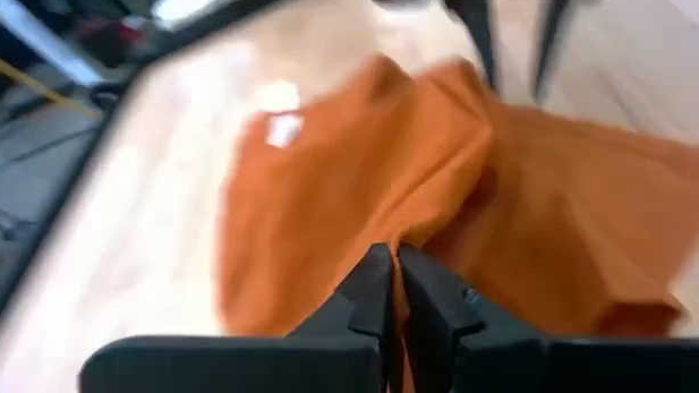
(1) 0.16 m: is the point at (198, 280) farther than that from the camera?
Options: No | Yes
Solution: Yes
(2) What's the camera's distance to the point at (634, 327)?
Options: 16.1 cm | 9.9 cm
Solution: 16.1 cm
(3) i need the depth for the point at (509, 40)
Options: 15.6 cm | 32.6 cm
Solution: 32.6 cm
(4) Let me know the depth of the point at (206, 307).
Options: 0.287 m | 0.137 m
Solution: 0.287 m
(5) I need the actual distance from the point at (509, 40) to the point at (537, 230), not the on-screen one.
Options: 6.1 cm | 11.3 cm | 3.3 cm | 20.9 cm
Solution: 20.9 cm
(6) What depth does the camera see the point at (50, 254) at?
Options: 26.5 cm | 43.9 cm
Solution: 43.9 cm
